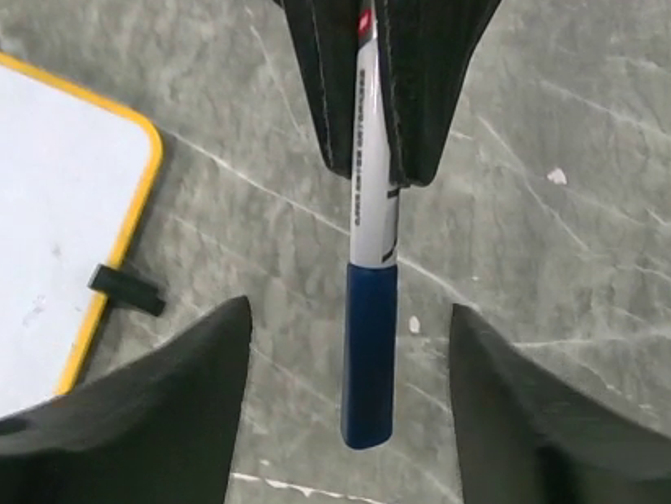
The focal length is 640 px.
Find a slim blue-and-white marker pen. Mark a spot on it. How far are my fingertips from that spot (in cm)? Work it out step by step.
Where the fingertips would meet: pixel (350, 318), depth ≈ 14.9 cm
Slim blue-and-white marker pen: pixel (368, 377), depth ≈ 13.6 cm
Ahead = object depth - fingertip depth = 13.6 - 14.9 = -1.3 cm
Right of the fingertips ≈ 0.4 cm
Down from the fingertips ≈ 1.1 cm
Straight-line distance = √(ahead² + right² + down²) = √((-1.3)² + 0.4² + 1.1²) = 1.7 cm
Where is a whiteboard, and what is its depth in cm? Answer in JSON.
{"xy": [7, 180], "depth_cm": 30.7}
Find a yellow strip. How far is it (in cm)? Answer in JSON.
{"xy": [93, 315], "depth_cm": 31.6}
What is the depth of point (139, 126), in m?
0.339
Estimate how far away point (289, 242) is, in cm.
34.0
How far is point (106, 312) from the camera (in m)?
0.342
